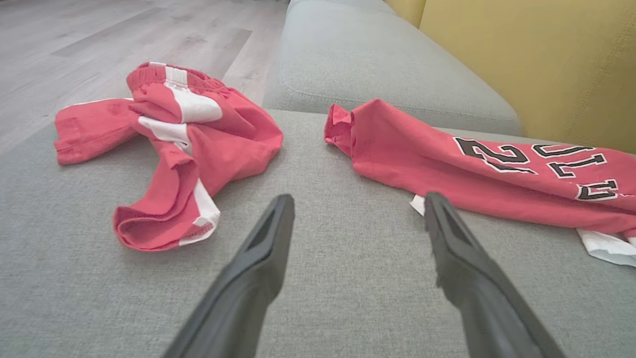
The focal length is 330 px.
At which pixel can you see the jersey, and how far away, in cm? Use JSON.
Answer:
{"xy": [498, 180], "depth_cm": 29.4}

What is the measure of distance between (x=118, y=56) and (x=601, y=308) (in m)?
1.877

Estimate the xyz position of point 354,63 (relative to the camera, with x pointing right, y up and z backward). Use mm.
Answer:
(81, 254, -718)

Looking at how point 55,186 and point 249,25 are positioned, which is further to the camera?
point 249,25

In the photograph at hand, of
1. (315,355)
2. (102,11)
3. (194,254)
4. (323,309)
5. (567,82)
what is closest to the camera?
(315,355)

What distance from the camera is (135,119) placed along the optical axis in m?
0.271

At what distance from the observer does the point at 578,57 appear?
0.590 meters

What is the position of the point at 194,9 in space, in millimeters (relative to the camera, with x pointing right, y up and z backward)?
(-932, 1289, -2582)

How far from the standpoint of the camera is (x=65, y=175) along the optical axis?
11.94 inches

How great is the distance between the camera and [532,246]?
0.268 m

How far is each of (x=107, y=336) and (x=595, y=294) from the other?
1.111ft

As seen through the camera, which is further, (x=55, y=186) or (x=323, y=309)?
(x=55, y=186)

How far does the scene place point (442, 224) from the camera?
87 millimetres

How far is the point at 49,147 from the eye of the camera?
0.341 meters

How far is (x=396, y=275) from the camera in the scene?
0.236m

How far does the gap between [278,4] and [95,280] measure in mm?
3584

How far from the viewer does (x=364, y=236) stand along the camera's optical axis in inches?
10.34

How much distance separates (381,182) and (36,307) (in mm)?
262
